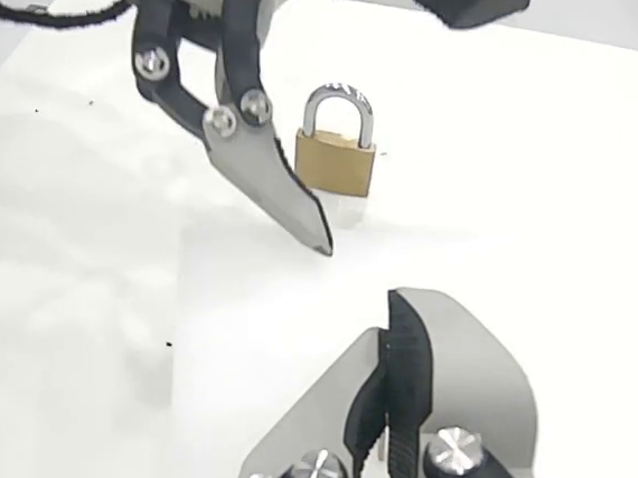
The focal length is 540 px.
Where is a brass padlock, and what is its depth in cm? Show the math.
Position in the image: (336, 149)
Edge pixels: (296, 133), (374, 145)
Apparent size = √((374 - 296)² + (145 - 133)²) = 79 px
Physical size ≈ 4.4 cm
Depth = focal length × physical size / apparent size = 540 × 4.4 / 79 = 30.1 cm
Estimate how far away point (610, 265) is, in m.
0.305
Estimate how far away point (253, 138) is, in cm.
16.7
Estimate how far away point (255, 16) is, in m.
0.160
